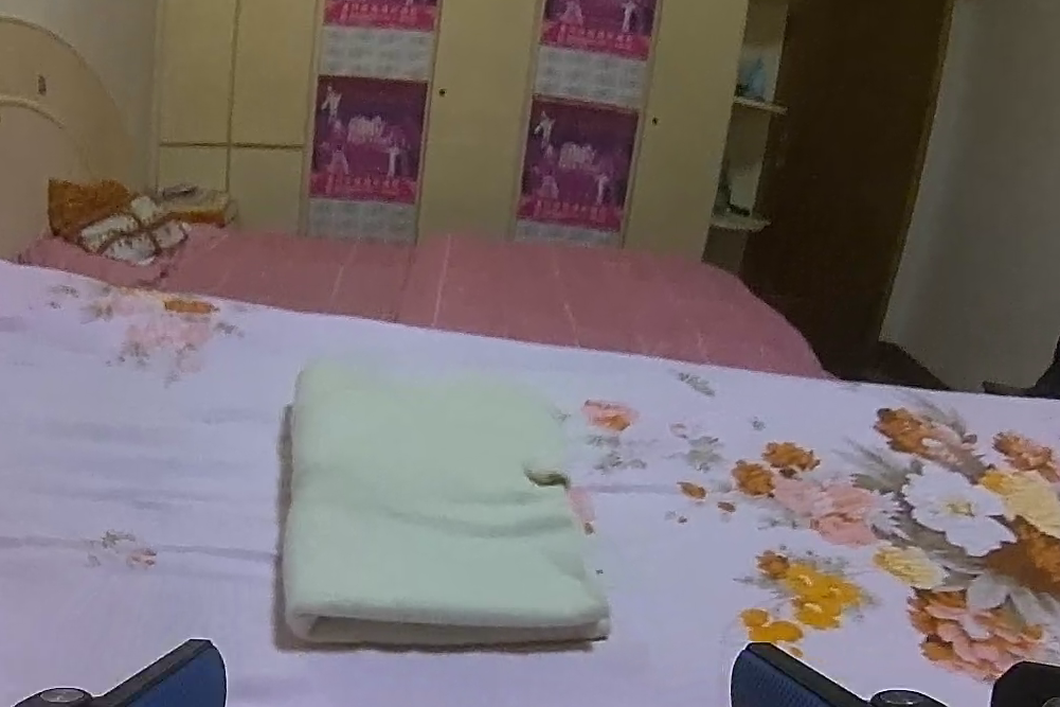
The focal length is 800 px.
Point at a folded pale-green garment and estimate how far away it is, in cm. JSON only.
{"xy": [429, 516], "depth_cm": 49.7}
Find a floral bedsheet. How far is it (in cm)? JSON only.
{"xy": [4, 490], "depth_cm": 49.0}
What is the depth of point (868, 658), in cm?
46.8
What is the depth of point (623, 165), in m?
2.75
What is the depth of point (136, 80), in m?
2.26
